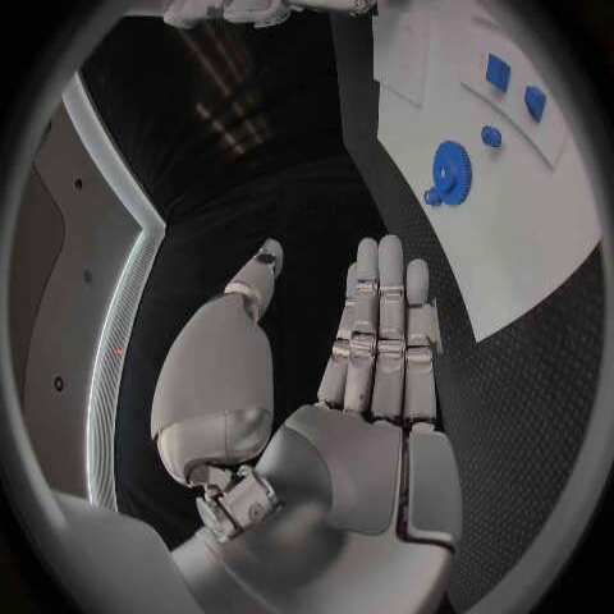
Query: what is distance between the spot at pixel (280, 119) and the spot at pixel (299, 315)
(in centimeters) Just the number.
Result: 120.0
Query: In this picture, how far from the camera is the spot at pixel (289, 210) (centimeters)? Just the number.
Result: 113.2
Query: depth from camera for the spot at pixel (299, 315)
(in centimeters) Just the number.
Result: 85.7
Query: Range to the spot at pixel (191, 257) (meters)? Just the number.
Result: 1.186
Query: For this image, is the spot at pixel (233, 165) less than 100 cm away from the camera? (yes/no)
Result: No.
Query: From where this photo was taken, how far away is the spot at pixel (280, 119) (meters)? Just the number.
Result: 1.014
